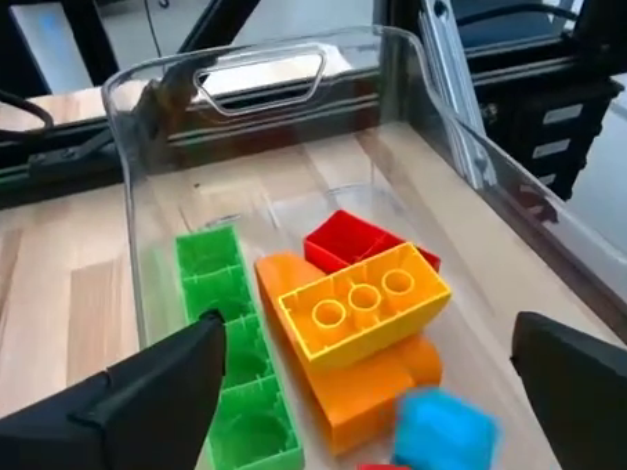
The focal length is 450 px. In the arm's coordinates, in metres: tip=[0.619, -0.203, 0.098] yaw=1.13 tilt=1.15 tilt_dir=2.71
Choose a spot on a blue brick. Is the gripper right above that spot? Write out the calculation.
Blue brick: pixel (442, 429)
Spot straight below the gripper: (365, 453)
Error right in the picture ~ 0.027 m
Error up in the picture ~ 0.004 m
Picture right, in the arm's axes = (cos(yaw), sin(yaw)) = (cos(1.13), sin(1.13)) = (0.427, 0.904)
Picture up, in the arm's axes = (-sin(yaw), cos(yaw)) = (-0.904, 0.427)
Move = error right * picture right + error up * picture up = 0.027 * (0.427, 0.904) + 0.004 * (-0.904, 0.427) = (0.008, 0.026) m
New position = tip + move = (0.619, -0.203) + (0.008, 0.026) = (0.627, -0.177) m
Distance to move = sqrt(0.008**2 + 0.026**2) = 0.027 m
Lined up (within 0.02 m)? 0.027 >= 0.02, so no
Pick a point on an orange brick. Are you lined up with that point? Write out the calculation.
Orange brick: pixel (363, 304)
Spot straight below the gripper: (365, 453)
Error right in the picture ~ 0.001 m
Error up in the picture ~ 0.051 m
Picture right, in the arm's axes = (cos(yaw), sin(yaw)) = (cos(1.13), sin(1.13)) = (0.427, 0.904)
Picture up, in the arm's axes = (-sin(yaw), cos(yaw)) = (-0.904, 0.427)
Move = error right * picture right + error up * picture up = 0.001 * (0.427, 0.904) + 0.051 * (-0.904, 0.427) = (-0.046, 0.023) m
New position = tip + move = (0.619, -0.203) + (-0.046, 0.023) = (0.573, -0.180) m
Distance to move = sqrt((-0.046)**2 + 0.023**2) = 0.051 m
Lined up (within 0.02 m)? 0.051 >= 0.02, so no
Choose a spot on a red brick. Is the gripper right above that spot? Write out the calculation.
Red brick: pixel (350, 239)
Spot straight below the gripper: (365, 453)
Error right in the picture ~ -0.002 m
Error up in the picture ~ 0.106 m
Picture right, in the arm's axes = (cos(yaw), sin(yaw)) = (cos(1.13), sin(1.13)) = (0.427, 0.904)
Picture up, in the arm's axes = (-sin(yaw), cos(yaw)) = (-0.904, 0.427)
Move = error right * picture right + error up * picture up = -0.002 * (0.427, 0.904) + 0.106 * (-0.904, 0.427) = (-0.097, 0.043) m
New position = tip + move = (0.619, -0.203) + (-0.097, 0.043) = (0.522, -0.160) m
Distance to move = sqrt((-0.097)**2 + 0.043**2) = 0.106 m
Lined up (within 0.02 m)? 0.106 >= 0.02, so no
